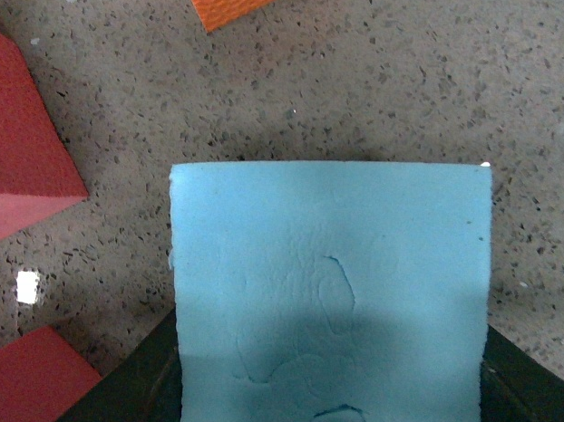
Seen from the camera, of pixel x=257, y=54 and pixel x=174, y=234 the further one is pixel x=257, y=54.
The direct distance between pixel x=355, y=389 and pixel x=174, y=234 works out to 4.4cm.
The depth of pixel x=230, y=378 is 6.6cm.
